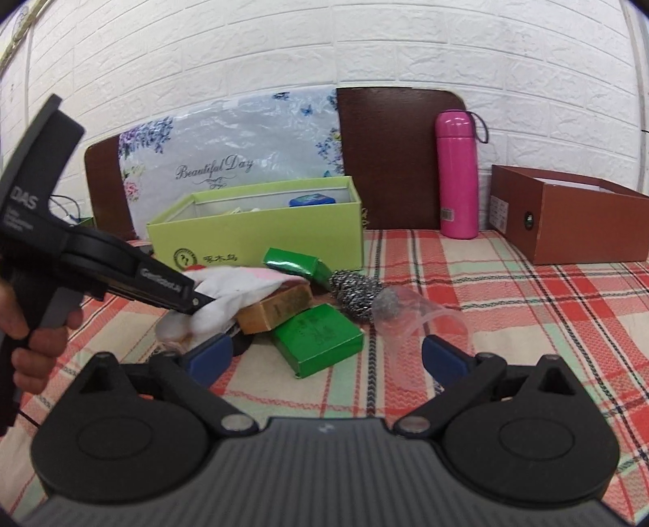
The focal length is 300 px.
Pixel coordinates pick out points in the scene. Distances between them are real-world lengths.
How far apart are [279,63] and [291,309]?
430 mm

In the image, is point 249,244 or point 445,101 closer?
point 249,244

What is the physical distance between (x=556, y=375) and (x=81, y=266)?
7.29 inches

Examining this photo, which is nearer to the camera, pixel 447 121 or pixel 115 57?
pixel 447 121

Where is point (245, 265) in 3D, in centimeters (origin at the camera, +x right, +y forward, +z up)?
(-10.0, 37.1, -0.4)

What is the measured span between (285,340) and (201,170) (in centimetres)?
41.8

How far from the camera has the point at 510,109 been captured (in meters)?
0.407

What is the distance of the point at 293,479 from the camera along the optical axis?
4.1 cm

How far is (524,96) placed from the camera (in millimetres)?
390

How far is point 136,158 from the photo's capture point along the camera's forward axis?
1.715ft

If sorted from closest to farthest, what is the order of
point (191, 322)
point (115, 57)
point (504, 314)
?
point (191, 322), point (504, 314), point (115, 57)

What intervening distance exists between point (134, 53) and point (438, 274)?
74.3 cm

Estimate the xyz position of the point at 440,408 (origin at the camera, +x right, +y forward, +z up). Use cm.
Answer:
(2.7, 6.1, -3.4)

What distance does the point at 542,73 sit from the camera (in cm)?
36.0

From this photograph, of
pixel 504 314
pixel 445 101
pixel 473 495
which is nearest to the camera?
pixel 473 495

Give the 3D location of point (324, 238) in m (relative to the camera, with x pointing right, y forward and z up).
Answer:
(-0.001, 0.353, 0.028)

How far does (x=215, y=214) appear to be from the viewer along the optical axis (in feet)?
1.633

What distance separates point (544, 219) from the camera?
11.82 inches

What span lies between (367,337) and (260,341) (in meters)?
0.098

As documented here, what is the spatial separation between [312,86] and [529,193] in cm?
38.1

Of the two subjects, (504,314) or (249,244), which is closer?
(504,314)

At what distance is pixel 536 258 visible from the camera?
0.323m

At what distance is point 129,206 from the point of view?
574 mm
